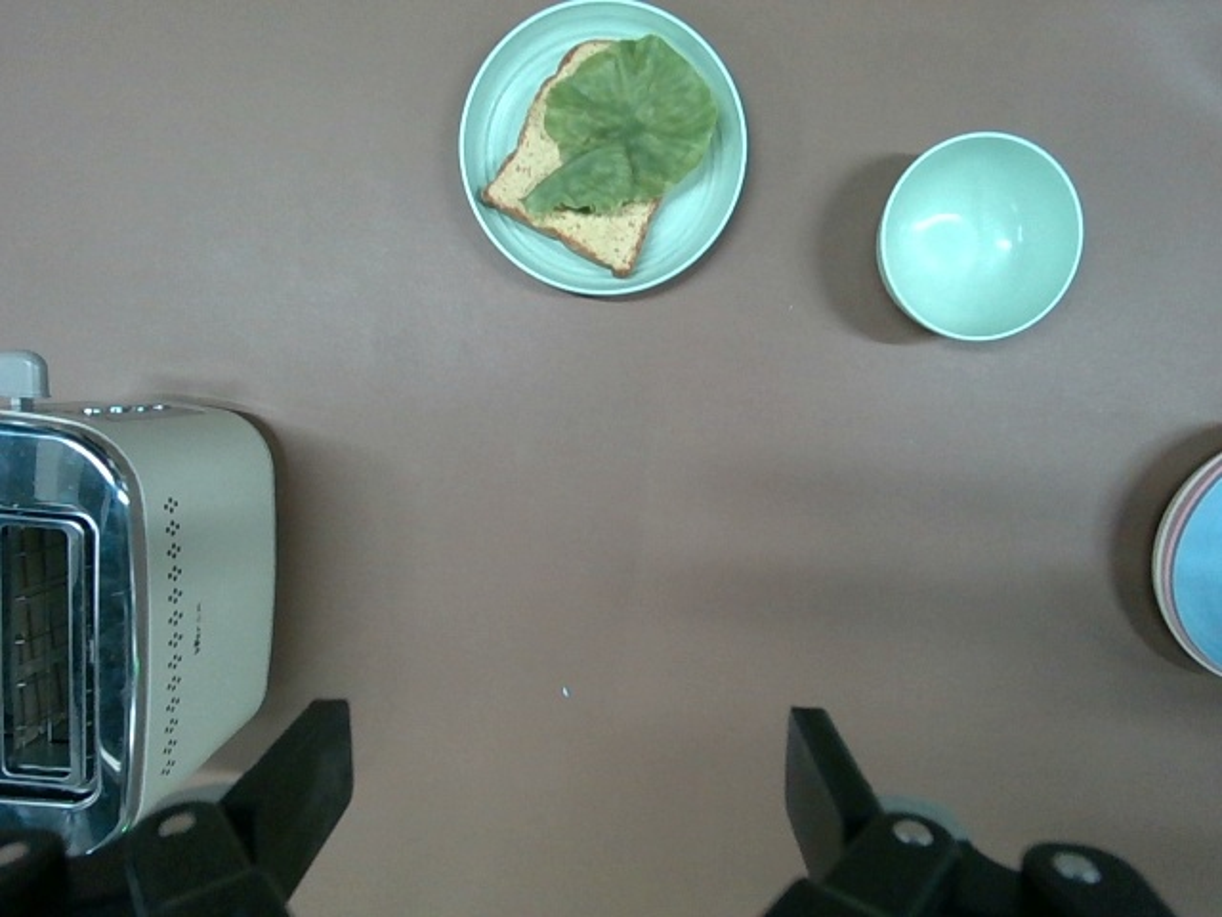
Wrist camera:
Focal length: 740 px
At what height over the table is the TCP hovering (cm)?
39.9 centimetres
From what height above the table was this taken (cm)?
55.5 centimetres
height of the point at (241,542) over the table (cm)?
6.7 centimetres
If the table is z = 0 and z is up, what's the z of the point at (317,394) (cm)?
0.0 centimetres
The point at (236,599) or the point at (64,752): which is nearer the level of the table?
the point at (236,599)
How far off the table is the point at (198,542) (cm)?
11.7 centimetres
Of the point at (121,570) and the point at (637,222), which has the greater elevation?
the point at (121,570)
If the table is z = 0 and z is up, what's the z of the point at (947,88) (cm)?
0.0 centimetres
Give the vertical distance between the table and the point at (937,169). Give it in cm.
3.0 centimetres
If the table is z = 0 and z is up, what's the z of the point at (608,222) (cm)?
2.4 centimetres
